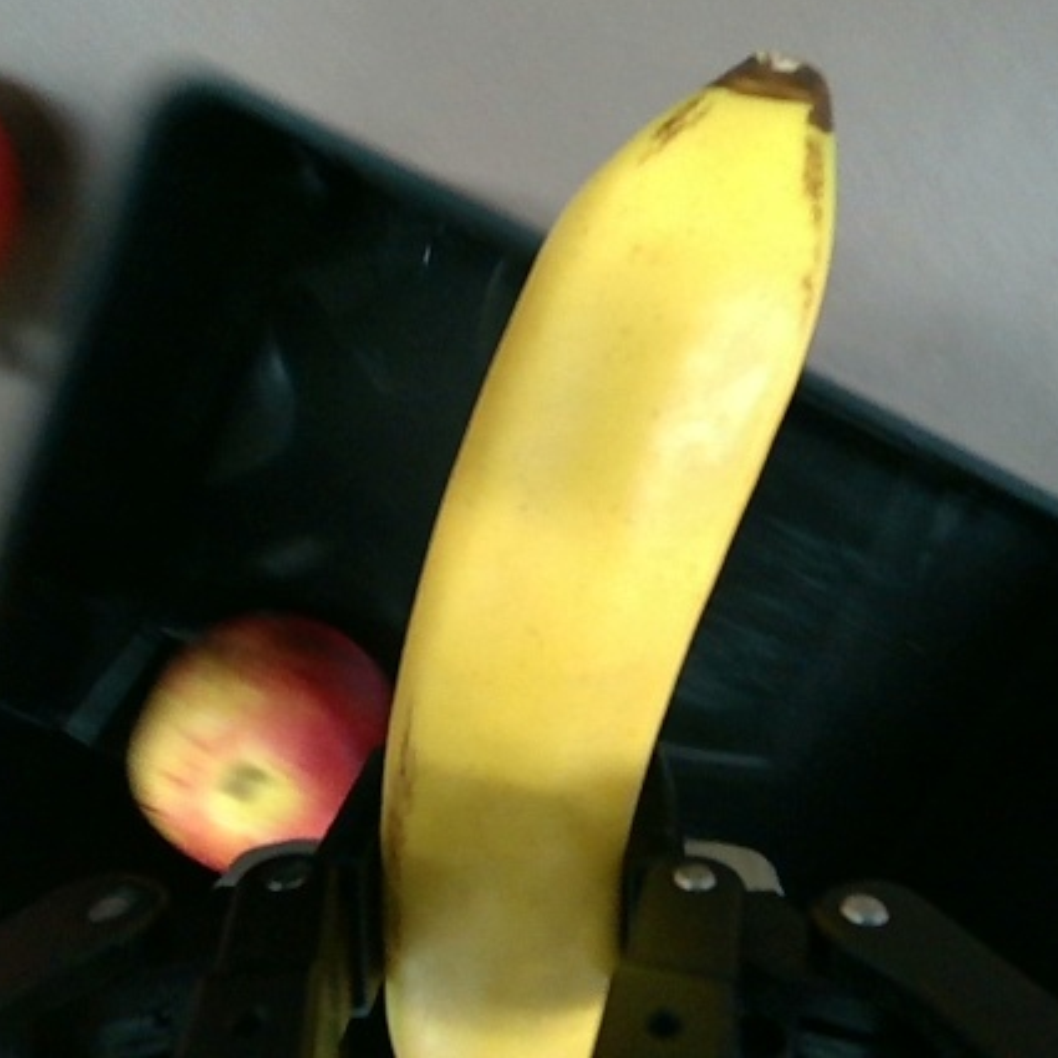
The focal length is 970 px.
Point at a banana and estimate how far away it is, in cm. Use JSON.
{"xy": [603, 536], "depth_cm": 11.2}
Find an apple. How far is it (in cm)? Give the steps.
Position in the image: (257, 743)
Edge pixels: (181, 850), (323, 624)
Apparent size = sqrt((323 - 181)^2 + (850 - 624)^2) = 267 px
Real size: about 7.6 cm
Distance from the camera = focal length * real size / apparent size = 970 * 7.6 / 267 = 27.6 cm
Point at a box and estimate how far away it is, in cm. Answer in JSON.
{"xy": [992, 685], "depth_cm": 34.6}
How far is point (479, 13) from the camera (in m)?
0.276
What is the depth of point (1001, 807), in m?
0.328
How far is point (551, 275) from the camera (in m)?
0.117
